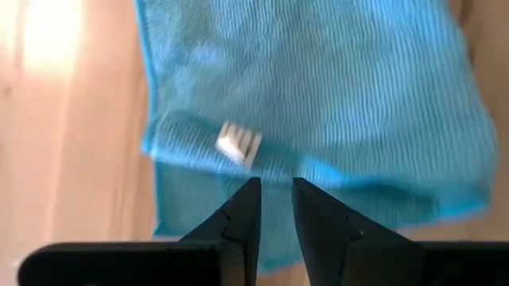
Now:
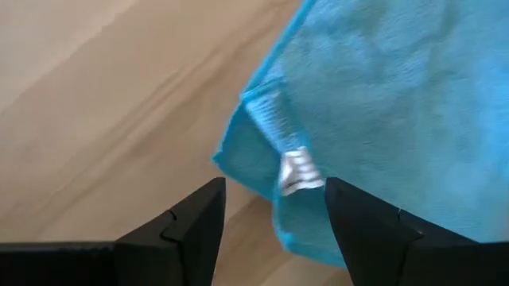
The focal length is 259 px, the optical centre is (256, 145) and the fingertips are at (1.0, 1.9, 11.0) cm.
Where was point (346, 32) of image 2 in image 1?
[190, 51]
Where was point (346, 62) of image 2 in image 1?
[209, 72]
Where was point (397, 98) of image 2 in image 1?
[274, 62]
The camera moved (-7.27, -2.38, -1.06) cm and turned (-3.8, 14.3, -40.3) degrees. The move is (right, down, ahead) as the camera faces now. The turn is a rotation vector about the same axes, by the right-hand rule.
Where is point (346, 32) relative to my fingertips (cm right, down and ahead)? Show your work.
Match in image 1: (190, 51)
Lens distortion: small
Without the rotation = (190, 51) rotated by (3.8, -14.3, 40.3) degrees = (212, -20)
Shift in x = 212 - 346 = -134 px
Pixels from centre = 212 - 256 = -44 px
Depth = (focal length · move right - pixels from centre · move ahead) / shift = (259 · (-7.27) - (-44) · (-1.06)) / (-134) = (-1882.93 - 46.64) / (-134) = -1929.57 / (-134) = 14.4 cm
Right of the camera ≈ 5.1 cm
Down from the camera ≈ -6.4 cm
From the fingertips = (right, down, depth) - fingertips = (5.1, -6.4, 14.4) - (1.0, 1.9, 11.0) = (4.1, -8.3, 3.4) cm
Would closing now pinch that exact spot? no
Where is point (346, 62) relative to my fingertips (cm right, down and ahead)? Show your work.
Match in image 1: (209, 72)
Lens distortion: small
Without the rotation = (209, 72) rotated by (3.8, -14.3, 40.3) degrees = (213, 13)
Shift in x = 213 - 346 = -133 px
Pixels from centre = 213 - 256 = -43 px
Depth = (focal length · move right - pixels from centre · move ahead) / shift = (259 · (-7.27) - (-43) · (-1.06)) / (-133) = (-1882.93 - 45.58) / (-133) = -1928.51 / (-133) = 14.5 cm
Right of the camera = (x - centre x) · depth / focal length = (346 - 256) · 14.5 / 259 = 5.0 cm
Down from the camera = (y - centre y) · depth / focal length = (62 - 145) · 14.5 / 259 = -4.6 cm
From the fingertips = (right, down, depth) - fingertips = (5.0, -4.6, 14.5) - (1.0, 1.9, 11.0) = (4.0, -6.5, 3.5) cm
Would closing now pinch that exact spot? no
